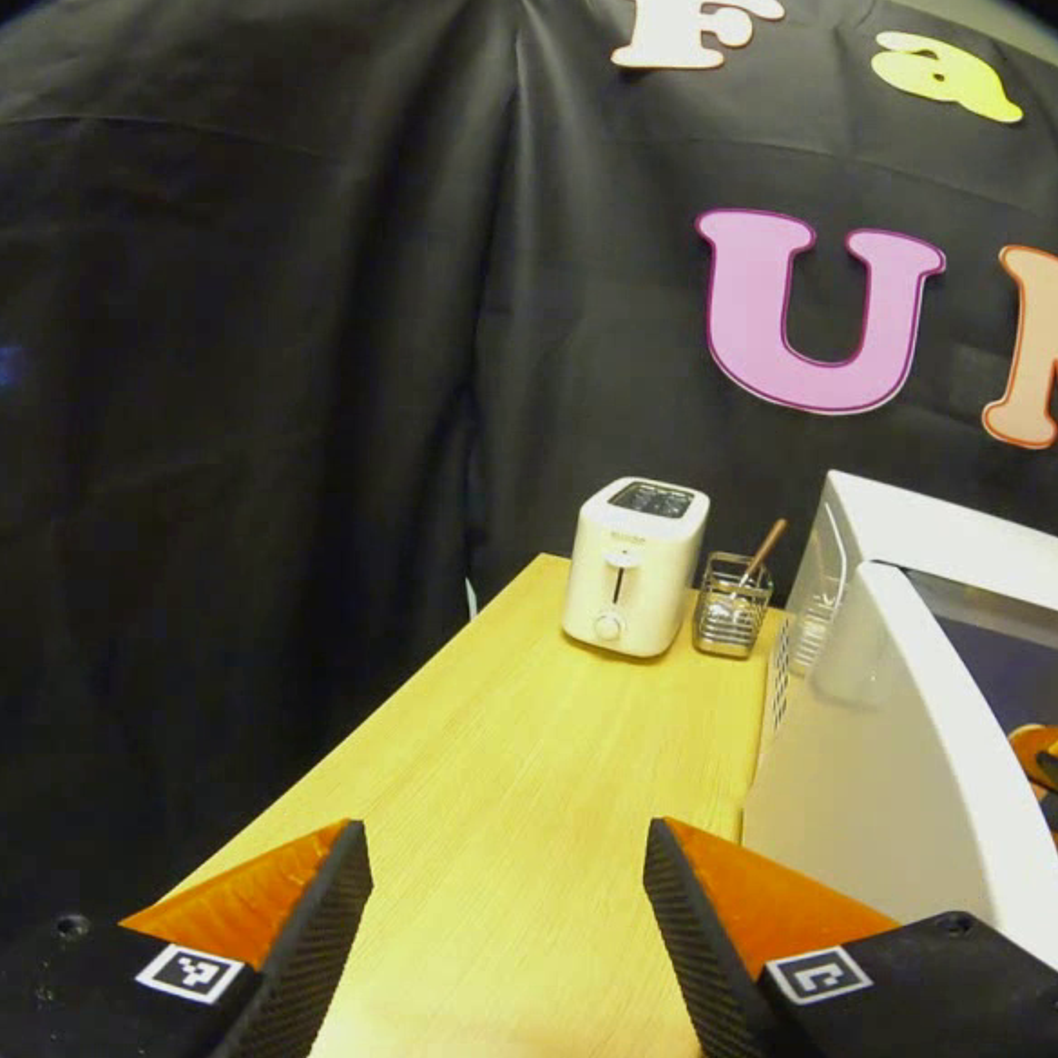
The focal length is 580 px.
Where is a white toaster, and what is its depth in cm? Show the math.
Pixel: (634, 538)
Endpoints: (572, 553), (690, 580)
Apparent size = √((690 - 572)² + (580 - 553)²) = 121 px
Real size ≈ 12.3 cm
Depth = focal length · real size / apparent size = 580 · 12.3 / 121 = 59.0 cm
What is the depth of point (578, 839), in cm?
36.8
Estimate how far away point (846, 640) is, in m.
0.282
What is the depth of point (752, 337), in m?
0.643
